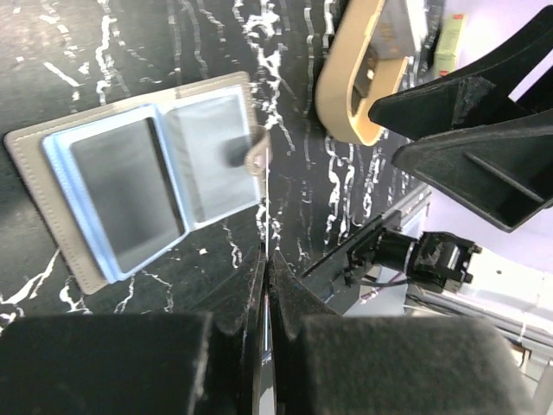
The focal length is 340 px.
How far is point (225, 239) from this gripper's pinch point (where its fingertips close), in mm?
155

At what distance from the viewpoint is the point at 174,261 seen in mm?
261

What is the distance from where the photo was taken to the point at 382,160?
0.536m

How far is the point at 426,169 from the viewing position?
6.96 inches

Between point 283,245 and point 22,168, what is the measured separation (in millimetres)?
256

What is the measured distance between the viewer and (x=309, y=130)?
14.30 inches

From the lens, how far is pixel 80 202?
7.22 inches

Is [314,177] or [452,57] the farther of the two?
[452,57]

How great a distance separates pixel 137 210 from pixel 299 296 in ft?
0.500

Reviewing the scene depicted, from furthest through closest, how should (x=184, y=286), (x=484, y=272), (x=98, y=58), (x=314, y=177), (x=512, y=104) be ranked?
(x=484, y=272) → (x=314, y=177) → (x=184, y=286) → (x=512, y=104) → (x=98, y=58)

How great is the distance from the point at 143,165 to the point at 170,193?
0.028 metres

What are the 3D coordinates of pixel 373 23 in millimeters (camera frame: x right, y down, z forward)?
(102, -183, 331)

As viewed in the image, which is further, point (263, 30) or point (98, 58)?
point (263, 30)

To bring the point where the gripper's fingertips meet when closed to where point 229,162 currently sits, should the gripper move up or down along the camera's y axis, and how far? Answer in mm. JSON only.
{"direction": "up", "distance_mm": 54}

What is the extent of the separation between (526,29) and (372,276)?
45.6 cm

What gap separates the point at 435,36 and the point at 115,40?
23.58 inches

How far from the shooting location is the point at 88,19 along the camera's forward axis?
0.589 ft

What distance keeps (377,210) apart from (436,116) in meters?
0.361

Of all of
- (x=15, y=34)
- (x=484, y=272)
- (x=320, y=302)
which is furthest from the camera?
(x=484, y=272)

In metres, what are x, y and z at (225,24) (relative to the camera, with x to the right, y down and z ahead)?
(-0.033, -0.137, 0.249)

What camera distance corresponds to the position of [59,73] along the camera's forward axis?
17.5 centimetres

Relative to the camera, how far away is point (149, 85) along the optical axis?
21.4 cm

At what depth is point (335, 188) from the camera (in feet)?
1.430

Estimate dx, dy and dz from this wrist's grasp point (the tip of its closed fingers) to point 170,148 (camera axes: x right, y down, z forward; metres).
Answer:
(-0.063, -0.059, 0.072)

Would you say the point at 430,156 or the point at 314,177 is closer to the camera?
the point at 430,156

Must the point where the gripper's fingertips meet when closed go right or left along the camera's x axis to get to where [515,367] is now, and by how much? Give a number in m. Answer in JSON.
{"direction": "right", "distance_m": 0.025}

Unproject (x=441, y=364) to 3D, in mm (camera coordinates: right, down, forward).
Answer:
(16, 14, 31)
